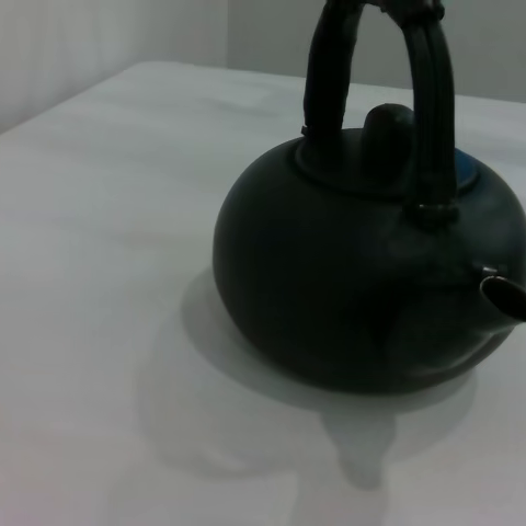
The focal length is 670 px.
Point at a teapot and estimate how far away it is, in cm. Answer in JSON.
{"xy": [358, 285], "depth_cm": 23.7}
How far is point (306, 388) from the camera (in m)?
0.28
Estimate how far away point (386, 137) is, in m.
0.26
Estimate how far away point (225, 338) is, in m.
0.32
